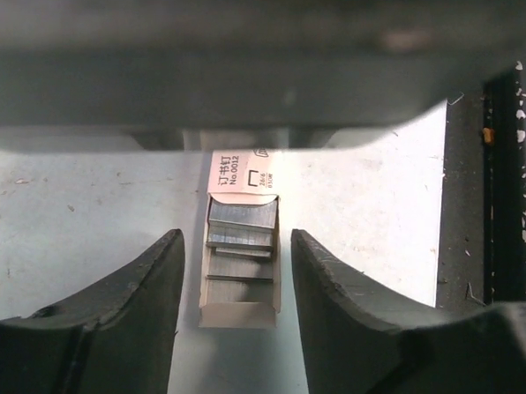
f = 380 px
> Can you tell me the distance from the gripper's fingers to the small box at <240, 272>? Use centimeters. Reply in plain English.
About 1.6 cm from the small box at <240, 272>.
